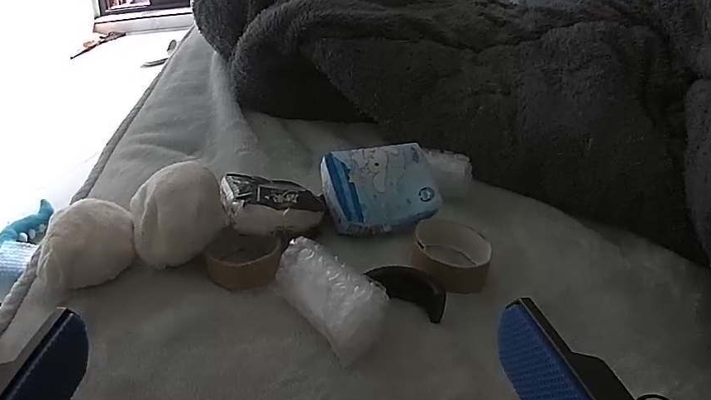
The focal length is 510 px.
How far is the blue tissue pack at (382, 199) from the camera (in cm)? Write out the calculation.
Physical span ≈ 5.8 cm
Endpoints: (375, 147), (387, 232)
Span in the image = sqrt((387 - 375)^2 + (232 - 147)^2) = 86 px
Depth = focal length * physical span / span in the image = 510 * 5.8 / 86 = 34.4 cm
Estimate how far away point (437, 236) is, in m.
0.31
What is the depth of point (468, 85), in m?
0.39
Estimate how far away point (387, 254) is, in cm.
31.5
